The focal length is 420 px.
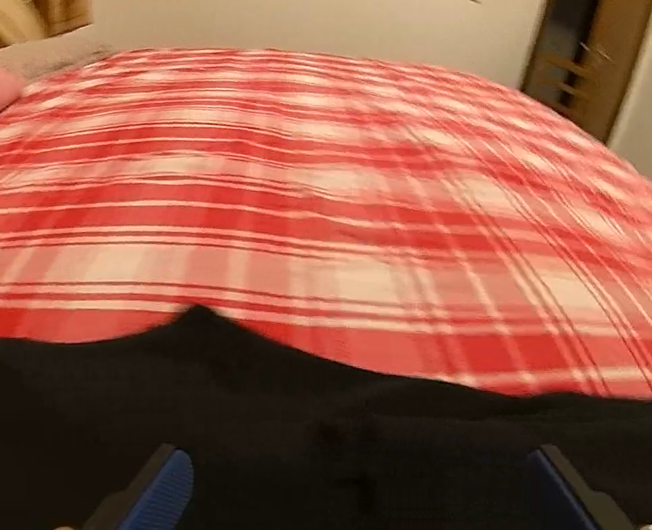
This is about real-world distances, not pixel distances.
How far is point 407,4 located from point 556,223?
2.072 metres

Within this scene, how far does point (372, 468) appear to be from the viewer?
0.149 metres

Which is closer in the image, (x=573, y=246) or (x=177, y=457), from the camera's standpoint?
(x=177, y=457)

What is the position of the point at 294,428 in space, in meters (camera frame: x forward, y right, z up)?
(0.160, -0.014, -0.066)

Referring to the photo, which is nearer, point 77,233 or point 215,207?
point 77,233

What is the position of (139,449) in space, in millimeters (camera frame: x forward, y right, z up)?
(137, -74, -68)

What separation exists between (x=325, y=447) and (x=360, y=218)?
9.22 inches

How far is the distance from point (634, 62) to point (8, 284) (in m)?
3.314

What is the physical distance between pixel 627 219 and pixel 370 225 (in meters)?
0.440

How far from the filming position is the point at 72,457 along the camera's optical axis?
0.422ft

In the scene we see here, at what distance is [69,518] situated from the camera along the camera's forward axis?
0.367 ft

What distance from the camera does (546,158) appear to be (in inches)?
24.55

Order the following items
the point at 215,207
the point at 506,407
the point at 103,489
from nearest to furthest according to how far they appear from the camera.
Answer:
the point at 103,489 < the point at 506,407 < the point at 215,207

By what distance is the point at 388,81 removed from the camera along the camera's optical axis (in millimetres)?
976

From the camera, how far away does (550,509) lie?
0.264 ft

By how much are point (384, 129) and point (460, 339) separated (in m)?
0.421

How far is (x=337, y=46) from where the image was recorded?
197.8 cm

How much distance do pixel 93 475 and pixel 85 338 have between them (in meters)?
0.097

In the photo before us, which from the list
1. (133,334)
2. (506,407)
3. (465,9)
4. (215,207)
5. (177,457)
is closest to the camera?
(177,457)

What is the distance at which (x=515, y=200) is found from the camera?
43.9 cm

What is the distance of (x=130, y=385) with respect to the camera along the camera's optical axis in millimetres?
161

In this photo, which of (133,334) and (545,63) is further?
(545,63)

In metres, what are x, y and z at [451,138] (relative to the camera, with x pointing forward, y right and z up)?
(0.581, 0.182, 0.194)
